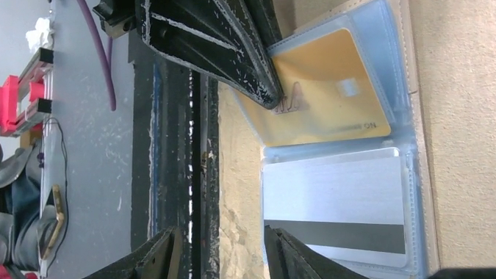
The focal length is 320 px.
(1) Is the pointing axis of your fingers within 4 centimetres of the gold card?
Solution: no
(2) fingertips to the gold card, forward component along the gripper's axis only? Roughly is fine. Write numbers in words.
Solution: five centimetres
